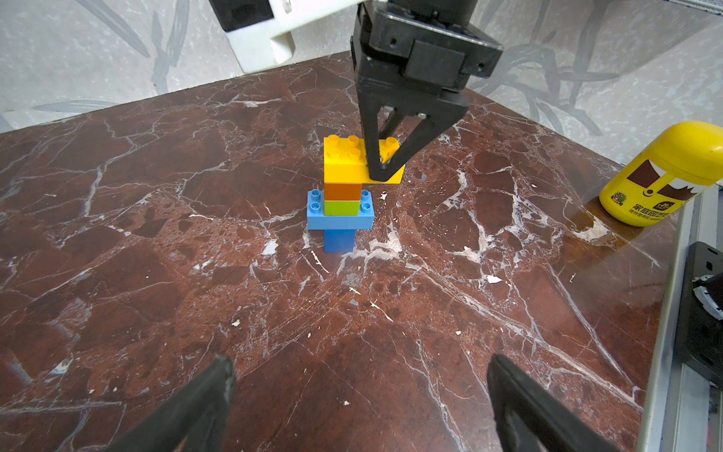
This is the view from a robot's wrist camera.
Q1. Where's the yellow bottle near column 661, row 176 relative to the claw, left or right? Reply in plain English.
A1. right

